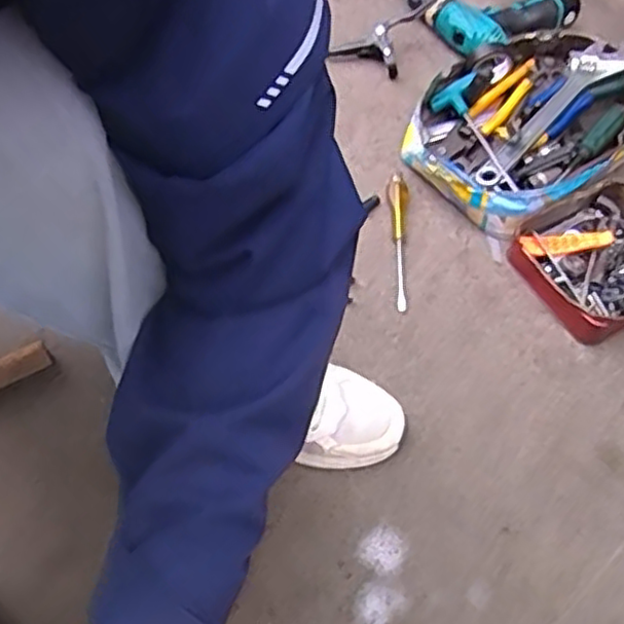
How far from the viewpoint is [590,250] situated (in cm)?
80.9

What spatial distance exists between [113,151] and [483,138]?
66.0 cm

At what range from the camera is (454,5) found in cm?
100.0

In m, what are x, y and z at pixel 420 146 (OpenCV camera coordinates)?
(0.134, -0.201, 0.864)

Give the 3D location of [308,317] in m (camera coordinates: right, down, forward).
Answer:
(-0.001, 0.003, 0.364)

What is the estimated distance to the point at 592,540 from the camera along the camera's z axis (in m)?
0.65

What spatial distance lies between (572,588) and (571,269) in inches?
13.85

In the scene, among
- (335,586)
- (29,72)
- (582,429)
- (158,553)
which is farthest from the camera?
(582,429)

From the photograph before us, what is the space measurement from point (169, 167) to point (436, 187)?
62.7 cm

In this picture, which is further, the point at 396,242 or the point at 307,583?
the point at 396,242

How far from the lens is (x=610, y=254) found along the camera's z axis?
824 millimetres

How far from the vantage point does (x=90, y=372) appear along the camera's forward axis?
755 mm

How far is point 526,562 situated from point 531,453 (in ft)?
0.36

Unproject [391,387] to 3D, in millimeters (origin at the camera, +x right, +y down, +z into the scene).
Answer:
(84, 80, 737)

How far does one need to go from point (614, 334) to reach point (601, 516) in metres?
0.21

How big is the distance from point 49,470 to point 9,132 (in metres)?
0.51

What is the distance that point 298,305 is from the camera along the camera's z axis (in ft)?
1.18

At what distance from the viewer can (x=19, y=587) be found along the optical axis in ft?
2.13

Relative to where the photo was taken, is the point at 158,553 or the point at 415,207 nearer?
the point at 158,553

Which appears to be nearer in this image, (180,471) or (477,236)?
(180,471)

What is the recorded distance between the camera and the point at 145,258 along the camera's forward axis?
368mm

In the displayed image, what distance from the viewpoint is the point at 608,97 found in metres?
0.94

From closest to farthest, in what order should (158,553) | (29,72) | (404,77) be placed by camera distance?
1. (29,72)
2. (158,553)
3. (404,77)
